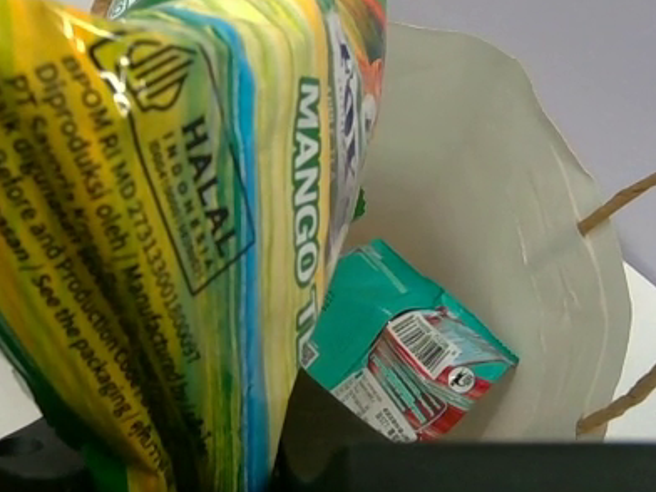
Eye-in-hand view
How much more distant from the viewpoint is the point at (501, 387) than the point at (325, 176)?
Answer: 222 mm
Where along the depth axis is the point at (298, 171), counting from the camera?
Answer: 76 mm
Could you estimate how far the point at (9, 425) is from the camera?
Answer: 421 mm
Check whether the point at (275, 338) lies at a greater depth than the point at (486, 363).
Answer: No
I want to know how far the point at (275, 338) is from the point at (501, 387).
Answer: 251 mm
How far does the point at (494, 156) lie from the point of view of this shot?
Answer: 310 mm
